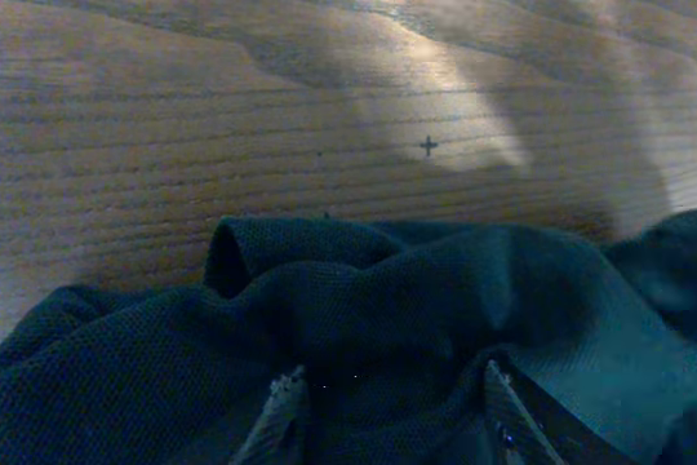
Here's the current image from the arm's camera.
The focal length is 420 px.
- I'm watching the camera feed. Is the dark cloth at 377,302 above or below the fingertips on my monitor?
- above
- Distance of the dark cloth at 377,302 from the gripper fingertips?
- 19mm
